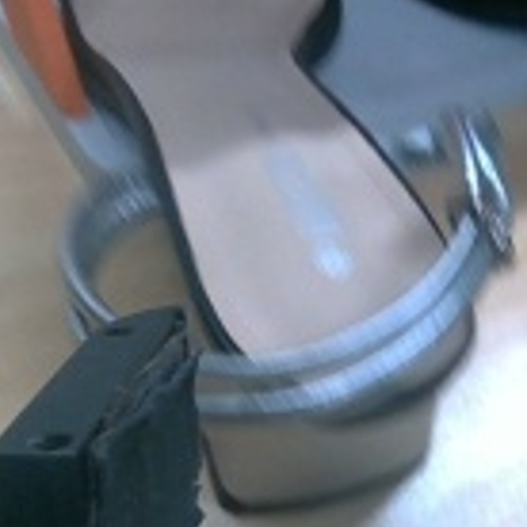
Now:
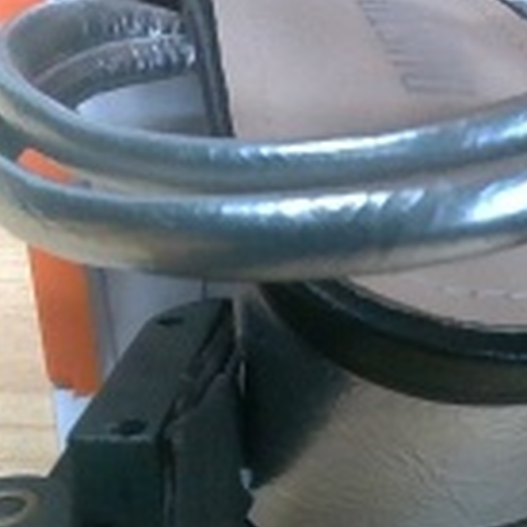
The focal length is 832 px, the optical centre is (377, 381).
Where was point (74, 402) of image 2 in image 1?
[77, 125]
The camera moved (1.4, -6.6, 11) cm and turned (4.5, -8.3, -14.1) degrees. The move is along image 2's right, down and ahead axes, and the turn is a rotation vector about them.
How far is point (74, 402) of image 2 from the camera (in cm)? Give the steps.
Same point in image 1: (77, 125)
Lens distortion: small
Corrected for the turn = (77, 125) rotated by (-4.5, 8.3, 14.1) degrees = (270, 155)
Shift in y = 155 - 402 = -247 px
Pixels from centre = 155 - 381 = -226 px
Depth = (focal length * move down - pixels from centre * move ahead) / shift = (832 * (-6.6) - (-226) * 11) / (-247) = (-5491.2 - (-2486)) / (-247) = -3005.2 / (-247) = 12.2 cm
